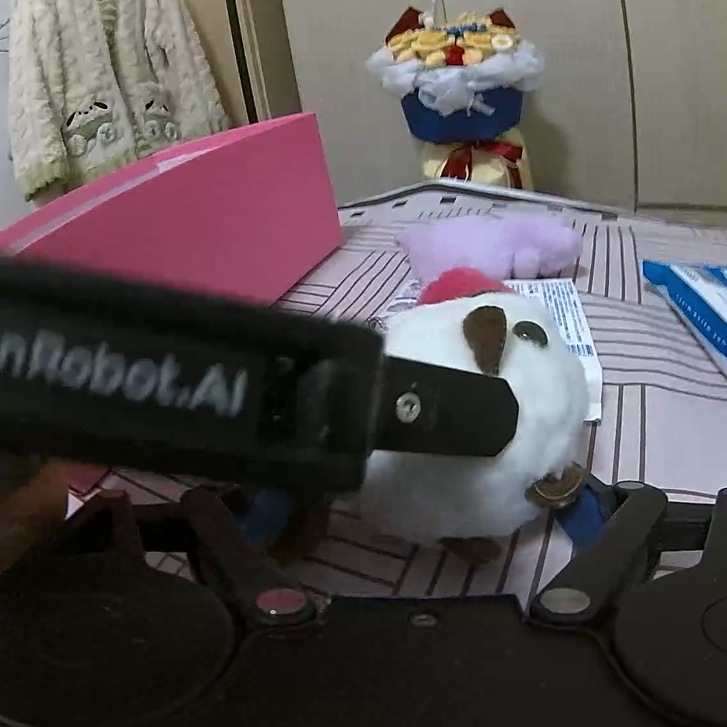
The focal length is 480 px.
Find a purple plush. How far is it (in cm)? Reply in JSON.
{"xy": [523, 245], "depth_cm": 25.9}
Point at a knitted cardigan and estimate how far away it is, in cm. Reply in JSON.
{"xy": [111, 79], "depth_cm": 77.4}
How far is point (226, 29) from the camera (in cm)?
94.8
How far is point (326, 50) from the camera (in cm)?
86.1
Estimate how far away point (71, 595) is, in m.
0.047
